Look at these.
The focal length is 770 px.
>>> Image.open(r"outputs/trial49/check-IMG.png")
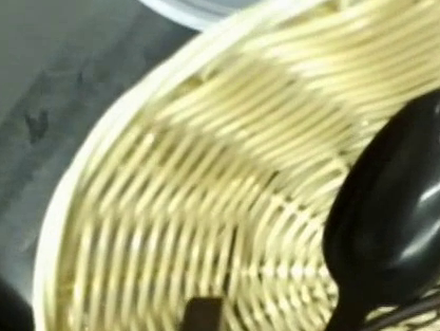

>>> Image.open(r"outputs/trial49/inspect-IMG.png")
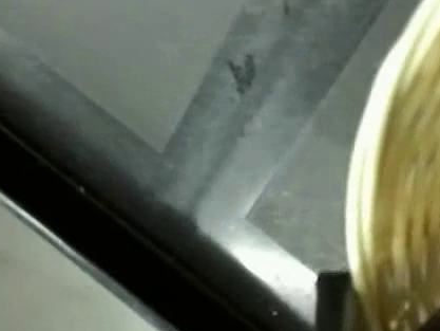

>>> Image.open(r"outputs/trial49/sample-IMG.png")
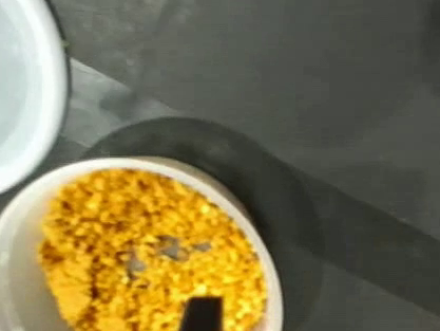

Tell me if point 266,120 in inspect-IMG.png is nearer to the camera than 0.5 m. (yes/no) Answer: yes
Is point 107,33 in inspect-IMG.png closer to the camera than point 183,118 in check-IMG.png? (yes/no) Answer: no
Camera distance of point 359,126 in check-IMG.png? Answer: ~0.198 m
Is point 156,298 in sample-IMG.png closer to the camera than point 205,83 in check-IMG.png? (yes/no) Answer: no
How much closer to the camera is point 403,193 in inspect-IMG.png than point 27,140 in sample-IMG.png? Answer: 0.172 m
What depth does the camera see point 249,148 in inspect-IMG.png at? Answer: ~0.222 m
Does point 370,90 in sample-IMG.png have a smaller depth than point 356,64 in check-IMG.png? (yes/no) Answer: no
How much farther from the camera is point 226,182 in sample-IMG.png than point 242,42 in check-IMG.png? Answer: 0.173 m
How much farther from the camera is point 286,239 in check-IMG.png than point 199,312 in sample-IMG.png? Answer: 0.079 m
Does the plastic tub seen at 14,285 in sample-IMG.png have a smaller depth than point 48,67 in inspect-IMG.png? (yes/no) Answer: no
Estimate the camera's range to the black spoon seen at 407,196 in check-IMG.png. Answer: ~0.196 m
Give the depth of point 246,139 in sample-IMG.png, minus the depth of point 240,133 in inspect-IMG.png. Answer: 0.090 m
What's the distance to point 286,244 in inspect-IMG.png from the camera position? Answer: ~0.228 m
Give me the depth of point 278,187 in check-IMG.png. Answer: ~0.213 m
